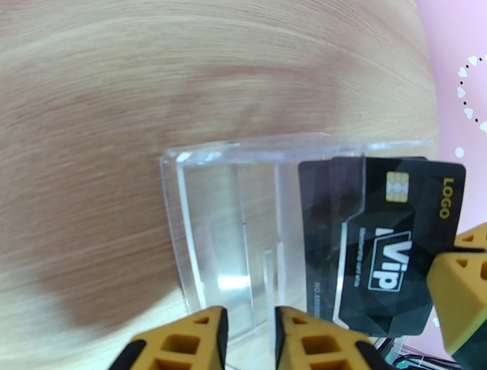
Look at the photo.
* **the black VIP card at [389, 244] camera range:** 3.5 in
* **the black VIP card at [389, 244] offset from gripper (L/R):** right by 2.1 in
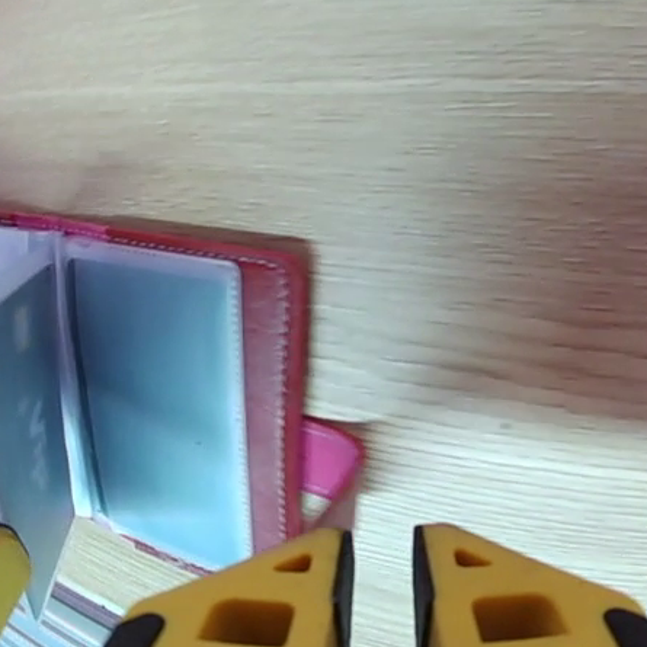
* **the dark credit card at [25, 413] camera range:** 5.2 in
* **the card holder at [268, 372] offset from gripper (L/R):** left by 1.1 in
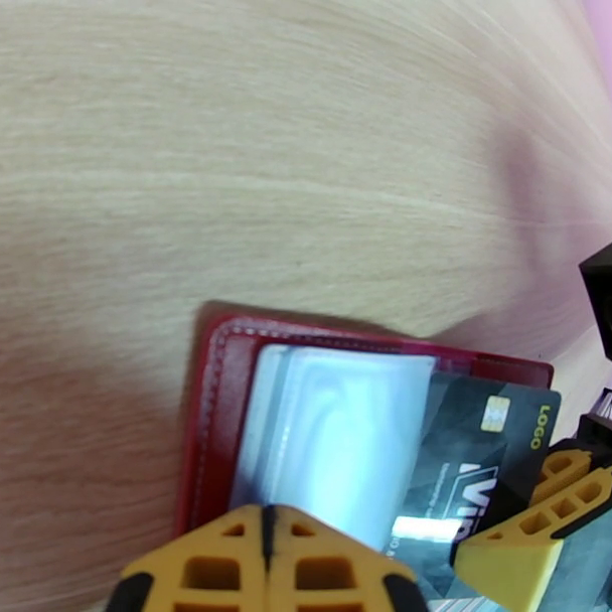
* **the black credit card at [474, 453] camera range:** 4.5 in
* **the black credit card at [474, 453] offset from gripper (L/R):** right by 2.6 in
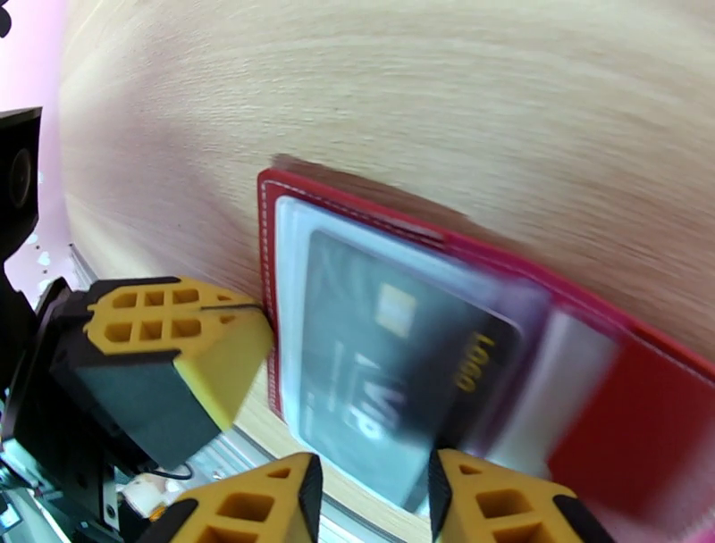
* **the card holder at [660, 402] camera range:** 2.3 in
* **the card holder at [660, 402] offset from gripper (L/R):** right by 2.4 in
